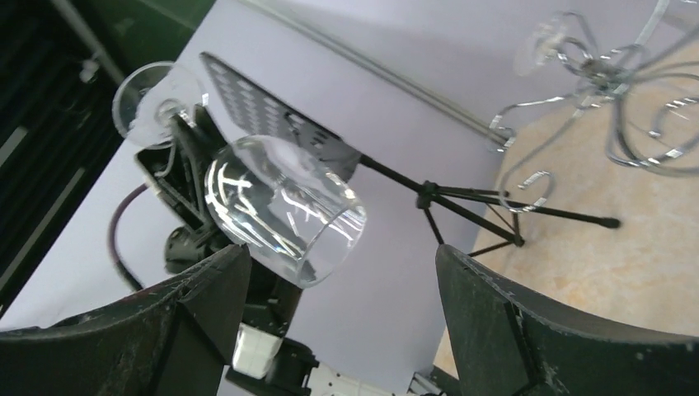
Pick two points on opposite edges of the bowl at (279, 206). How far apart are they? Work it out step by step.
Real span: about 9.1 cm
Opposite edges: (218, 155), (346, 255)
Span in pixels = sqrt((346 - 218)^2 + (255 - 155)^2) = 162 px
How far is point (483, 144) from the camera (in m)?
1.102
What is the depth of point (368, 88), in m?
1.032
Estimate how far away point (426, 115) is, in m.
1.067
